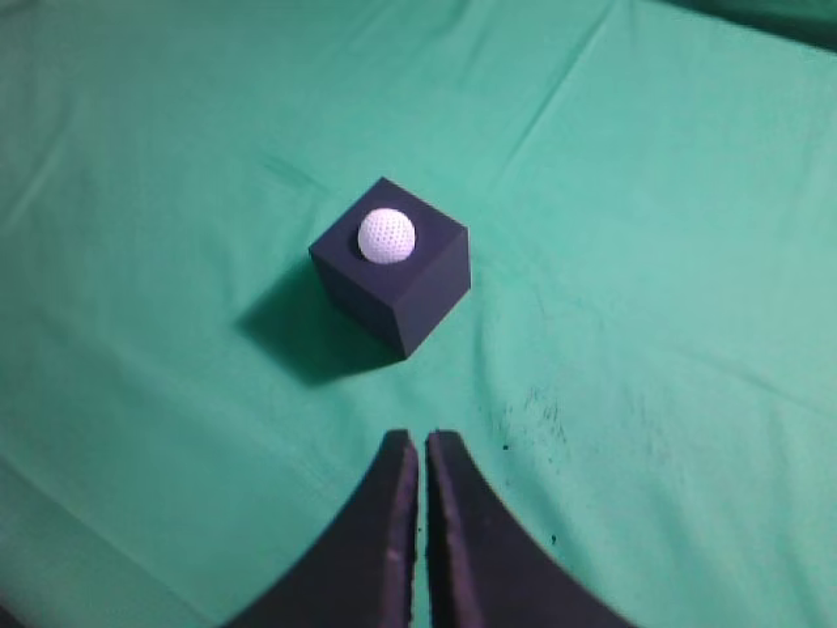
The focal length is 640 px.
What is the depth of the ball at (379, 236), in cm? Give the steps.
Actual size ≈ 4.0 cm
Opposite edges: (357, 236), (415, 236)
Apparent size = 415 - 357 = 58 px
Depth = focal length * actual size / apparent size = 640 * 4.0 / 58 = 44.1 cm
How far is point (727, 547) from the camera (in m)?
0.404
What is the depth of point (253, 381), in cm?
49.6
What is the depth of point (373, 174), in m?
0.596
